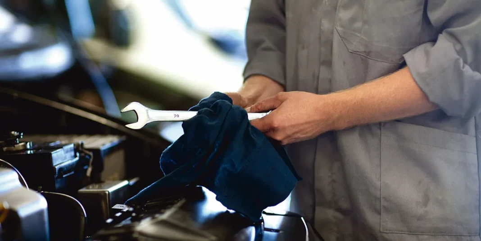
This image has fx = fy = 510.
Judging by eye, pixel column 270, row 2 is 112.8 cm from the camera.
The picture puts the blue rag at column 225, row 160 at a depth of 78.3 cm.
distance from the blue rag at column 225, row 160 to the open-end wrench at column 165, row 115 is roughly 11.8 cm
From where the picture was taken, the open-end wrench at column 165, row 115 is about 79.4 cm away.
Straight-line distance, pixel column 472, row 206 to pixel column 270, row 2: 58.5 cm.
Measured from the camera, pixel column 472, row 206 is 86.5 cm away.
